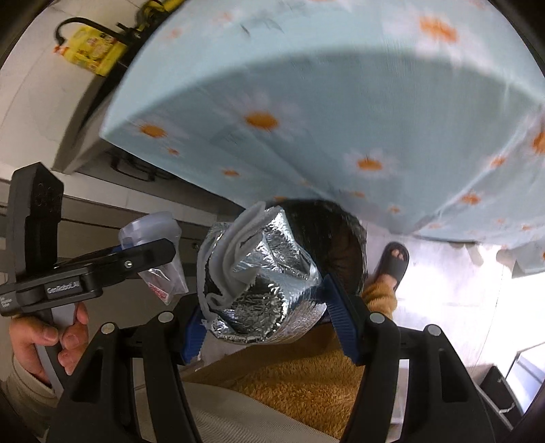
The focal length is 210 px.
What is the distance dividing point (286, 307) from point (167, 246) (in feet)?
0.36

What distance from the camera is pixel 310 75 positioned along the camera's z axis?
0.08 metres

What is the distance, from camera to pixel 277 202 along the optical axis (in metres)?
0.42

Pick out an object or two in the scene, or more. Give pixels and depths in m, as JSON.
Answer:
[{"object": "cup", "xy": [153, 235], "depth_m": 0.149}, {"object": "crumpled silver foil bag", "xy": [262, 279], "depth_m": 0.073}]

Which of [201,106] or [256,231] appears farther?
[201,106]

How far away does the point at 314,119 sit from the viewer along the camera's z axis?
0.379 feet

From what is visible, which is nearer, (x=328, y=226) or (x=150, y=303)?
(x=328, y=226)

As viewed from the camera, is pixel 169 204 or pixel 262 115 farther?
pixel 169 204

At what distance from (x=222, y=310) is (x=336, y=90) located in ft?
0.37

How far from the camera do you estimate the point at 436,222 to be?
0.857 ft

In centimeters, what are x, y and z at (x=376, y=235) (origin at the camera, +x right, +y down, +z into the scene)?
(42.6, 3.9, 76.1)

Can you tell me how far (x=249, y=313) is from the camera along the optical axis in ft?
0.23

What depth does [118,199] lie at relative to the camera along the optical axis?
0.61 metres

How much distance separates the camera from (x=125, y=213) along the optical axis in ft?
2.13

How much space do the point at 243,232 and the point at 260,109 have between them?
3.13 inches

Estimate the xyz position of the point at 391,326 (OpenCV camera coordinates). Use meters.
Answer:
(0.047, 0.039, 0.064)

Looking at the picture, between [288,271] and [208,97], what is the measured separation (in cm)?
10.8

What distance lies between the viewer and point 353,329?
0.228 feet
